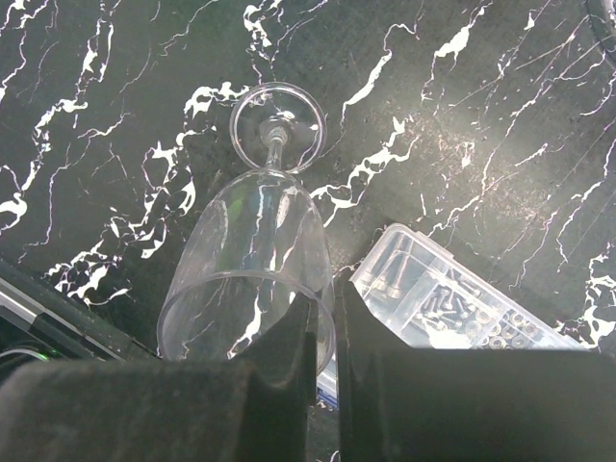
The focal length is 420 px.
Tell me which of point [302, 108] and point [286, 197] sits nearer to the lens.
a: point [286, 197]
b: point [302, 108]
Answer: a
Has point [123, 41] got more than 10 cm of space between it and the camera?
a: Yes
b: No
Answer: a
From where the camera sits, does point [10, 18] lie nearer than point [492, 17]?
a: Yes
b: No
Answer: b
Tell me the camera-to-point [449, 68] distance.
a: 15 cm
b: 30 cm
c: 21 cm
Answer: b
